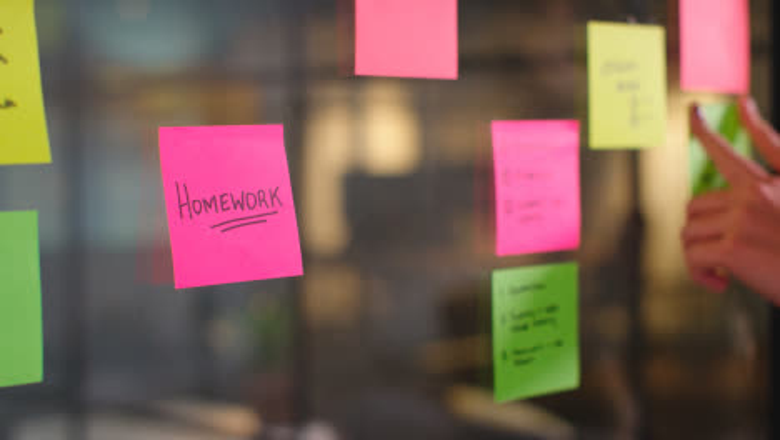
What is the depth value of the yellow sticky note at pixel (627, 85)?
0.516 m.
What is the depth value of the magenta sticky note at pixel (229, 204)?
0.418 m.
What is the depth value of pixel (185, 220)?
0.409 m.
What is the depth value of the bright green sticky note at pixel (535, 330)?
0.500 m.
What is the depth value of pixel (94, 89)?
0.433 m.
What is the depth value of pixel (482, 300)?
0.494 m.
